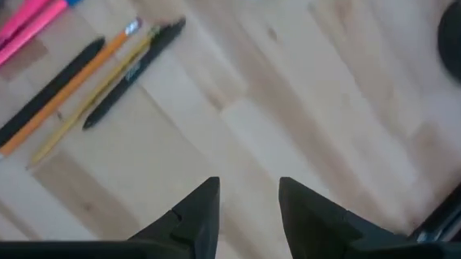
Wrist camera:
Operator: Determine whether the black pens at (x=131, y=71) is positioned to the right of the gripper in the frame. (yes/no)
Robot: no
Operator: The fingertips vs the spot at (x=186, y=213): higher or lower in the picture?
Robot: higher
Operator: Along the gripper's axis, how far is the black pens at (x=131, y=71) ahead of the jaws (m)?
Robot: 0.165 m
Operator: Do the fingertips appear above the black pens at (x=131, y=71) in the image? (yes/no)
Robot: no
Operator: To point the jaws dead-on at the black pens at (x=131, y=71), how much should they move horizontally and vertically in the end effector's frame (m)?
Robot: left: 0.102 m, up: 0.030 m
